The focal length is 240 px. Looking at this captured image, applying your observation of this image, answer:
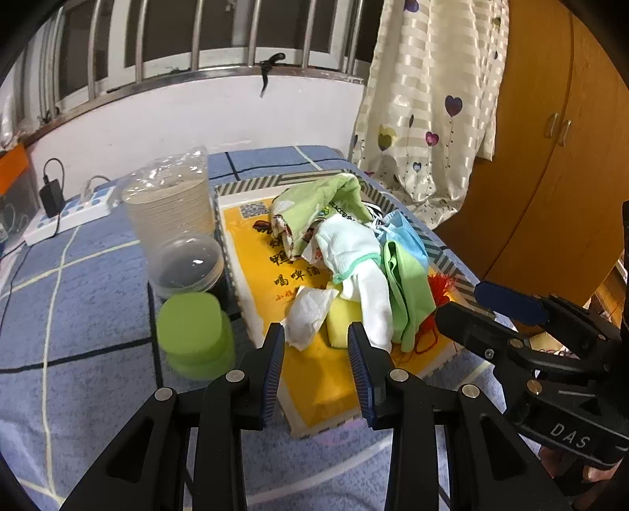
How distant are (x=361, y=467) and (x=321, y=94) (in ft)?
2.449

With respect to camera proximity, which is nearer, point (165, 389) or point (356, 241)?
point (165, 389)

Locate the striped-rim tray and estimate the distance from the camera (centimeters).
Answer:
(444, 256), 25.9 centimeters

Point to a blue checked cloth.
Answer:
(79,315)

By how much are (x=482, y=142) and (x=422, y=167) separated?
1.021 ft

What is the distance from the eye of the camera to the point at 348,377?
184mm

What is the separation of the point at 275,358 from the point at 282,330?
2.1 cm

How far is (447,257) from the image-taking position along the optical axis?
0.837ft

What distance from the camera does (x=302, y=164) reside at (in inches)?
18.63

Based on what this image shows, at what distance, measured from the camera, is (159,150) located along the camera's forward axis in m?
0.466

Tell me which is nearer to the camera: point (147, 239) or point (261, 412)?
point (261, 412)

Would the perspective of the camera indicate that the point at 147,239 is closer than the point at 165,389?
No

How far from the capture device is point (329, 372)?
18.6cm

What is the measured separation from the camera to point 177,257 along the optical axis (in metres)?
0.182

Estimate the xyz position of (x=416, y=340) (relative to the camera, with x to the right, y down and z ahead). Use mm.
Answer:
(96, 69, 205)

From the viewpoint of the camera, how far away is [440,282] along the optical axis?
240 millimetres

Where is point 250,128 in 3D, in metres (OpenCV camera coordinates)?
(-0.166, -0.361, 0.542)

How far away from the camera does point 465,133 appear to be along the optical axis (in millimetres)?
501

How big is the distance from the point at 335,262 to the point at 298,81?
22.50 inches
